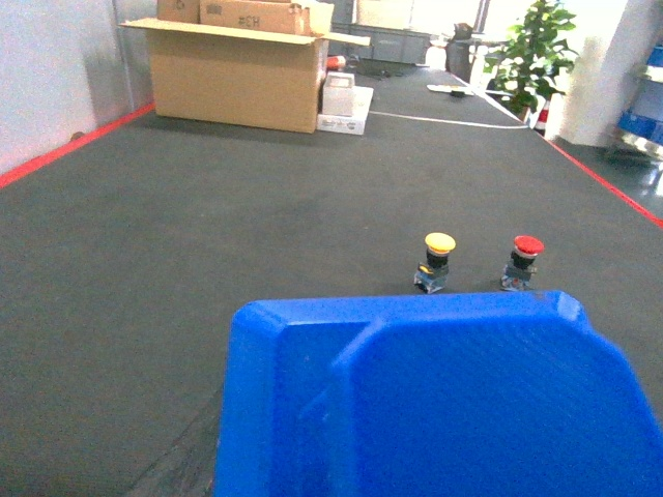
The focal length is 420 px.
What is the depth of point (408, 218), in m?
0.793
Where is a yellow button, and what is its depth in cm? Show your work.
Pixel: (440, 243)
Endpoints: (425, 243), (455, 243)
Size in the image = 455 − 425 = 30 px
Actual size ≈ 4.0 cm
Distance = focal length × actual size / size in the image = 420 × 4.0 / 30 = 56.0 cm
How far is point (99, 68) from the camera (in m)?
1.072
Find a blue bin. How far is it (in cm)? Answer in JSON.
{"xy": [482, 393], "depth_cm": 6.4}
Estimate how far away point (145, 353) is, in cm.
45.4
